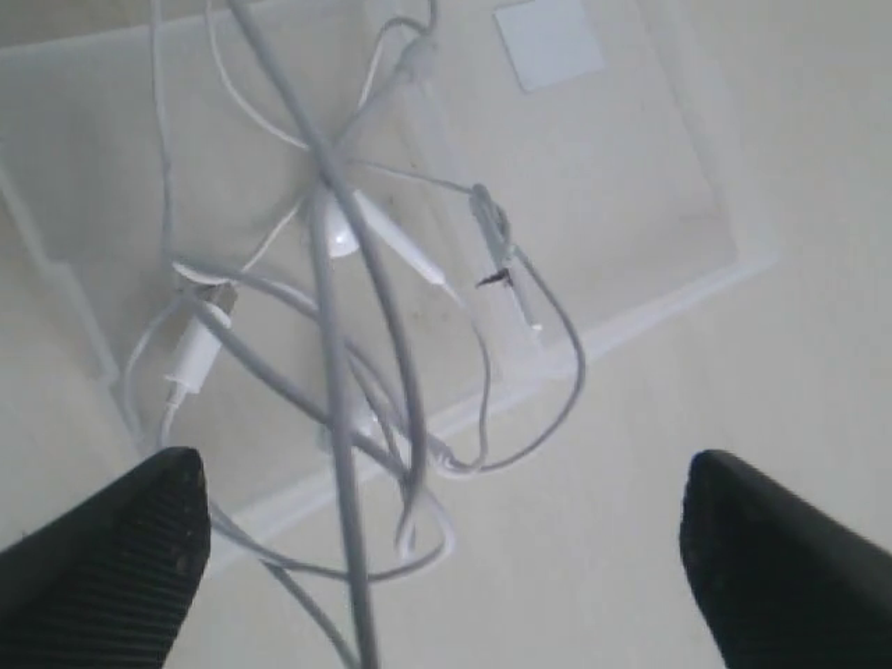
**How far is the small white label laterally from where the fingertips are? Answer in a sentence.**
The arm's lateral step to align the jaws with the small white label is 31 millimeters to the right.

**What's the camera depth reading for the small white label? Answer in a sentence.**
The image puts the small white label at a depth of 207 millimeters.

